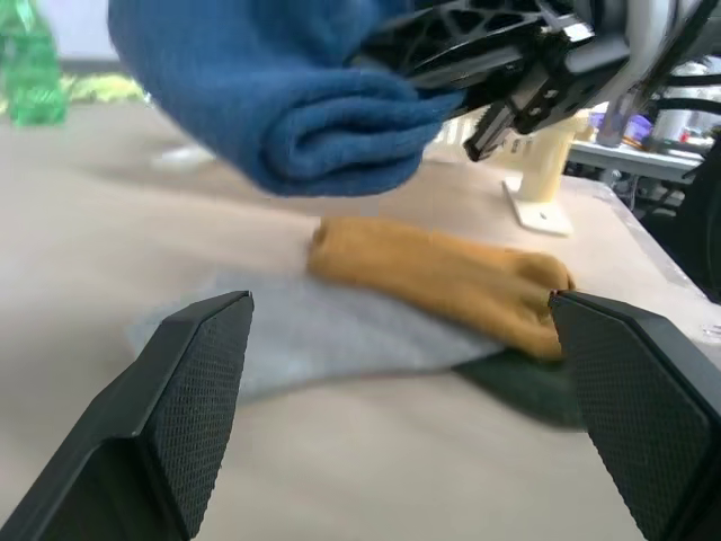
Distance of the spot at pixel (x=320, y=143) from the lens? A rough figure will do.
11 cm.
Work out how far the spot at pixel (x=681, y=425) is from the camera's viewpoint. A rough figure will do.
6 cm.
Would you say the spot at pixel (x=420, y=349) or the spot at pixel (x=293, y=463) is farther from the camera?
The spot at pixel (x=420, y=349).
how much behind the spot at pixel (x=420, y=89) is the spot at pixel (x=376, y=320)
A rough figure will do.
7 cm.
Report the depth value at the spot at pixel (x=409, y=521). A rough figure will do.
12 cm.
I need the actual distance from the spot at pixel (x=409, y=521) to the spot at pixel (x=681, y=425), not the on-screen one. A rough figure will do.
9 cm.
